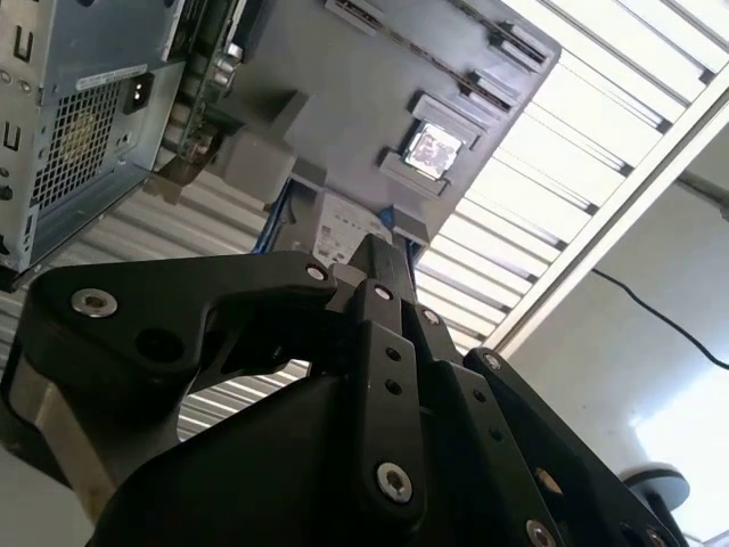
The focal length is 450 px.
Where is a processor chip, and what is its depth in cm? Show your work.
Location: (434, 148)
Edge pixels: (412, 139), (453, 164)
Size in pixels = sqrt((453 - 412)^2 + (164 - 139)^2) = 48 px
True size: about 3.6 cm
Depth = focal length * true size / size in pixels = 450 * 3.6 / 48 = 33.8 cm
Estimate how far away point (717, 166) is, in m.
0.551
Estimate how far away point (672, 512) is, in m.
1.947
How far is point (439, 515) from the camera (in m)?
0.069
